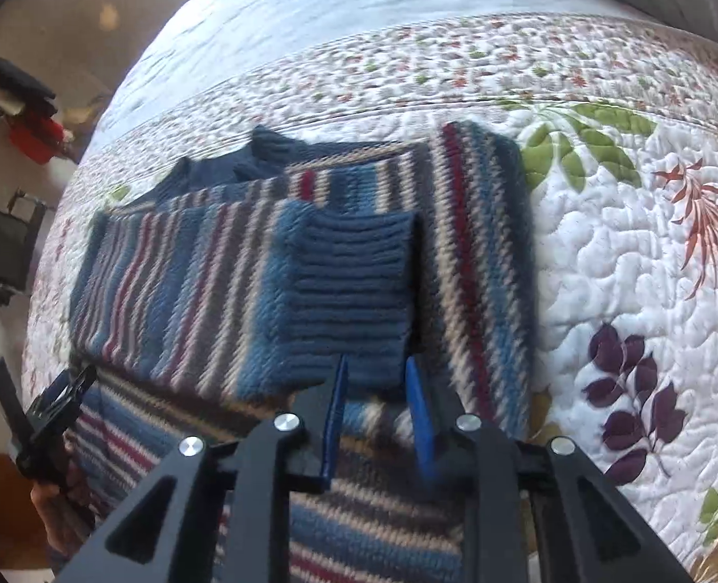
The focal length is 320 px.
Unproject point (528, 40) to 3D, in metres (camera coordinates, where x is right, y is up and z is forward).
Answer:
(0.153, 0.234, 0.188)

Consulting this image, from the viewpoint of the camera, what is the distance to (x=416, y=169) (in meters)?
0.163

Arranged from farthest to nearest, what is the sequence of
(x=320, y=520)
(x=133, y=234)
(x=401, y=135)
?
(x=133, y=234) > (x=401, y=135) > (x=320, y=520)

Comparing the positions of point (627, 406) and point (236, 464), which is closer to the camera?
point (236, 464)

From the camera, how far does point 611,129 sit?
0.472ft

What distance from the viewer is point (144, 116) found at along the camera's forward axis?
1.519 ft

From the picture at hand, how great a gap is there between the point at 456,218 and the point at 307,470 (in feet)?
0.396

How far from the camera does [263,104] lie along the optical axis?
0.294 metres

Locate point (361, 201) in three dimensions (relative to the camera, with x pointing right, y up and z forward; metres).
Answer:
(0.001, 0.055, 0.187)

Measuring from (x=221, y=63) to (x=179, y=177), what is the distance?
311 millimetres

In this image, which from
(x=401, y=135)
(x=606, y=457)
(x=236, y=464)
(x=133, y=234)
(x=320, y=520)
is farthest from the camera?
(x=133, y=234)

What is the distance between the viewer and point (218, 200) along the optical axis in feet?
0.777

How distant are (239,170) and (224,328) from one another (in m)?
0.140

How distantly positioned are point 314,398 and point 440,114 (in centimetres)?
21.3

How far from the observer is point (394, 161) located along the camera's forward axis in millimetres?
180

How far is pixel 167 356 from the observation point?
18.7 cm

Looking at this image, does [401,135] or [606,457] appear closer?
[606,457]

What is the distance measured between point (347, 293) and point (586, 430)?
147mm

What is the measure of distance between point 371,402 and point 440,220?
0.093 meters

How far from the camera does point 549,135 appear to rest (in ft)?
0.539

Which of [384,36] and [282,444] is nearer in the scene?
[282,444]

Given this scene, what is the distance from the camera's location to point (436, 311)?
0.139m

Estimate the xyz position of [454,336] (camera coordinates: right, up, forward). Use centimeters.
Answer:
(4.2, -2.0, 13.2)
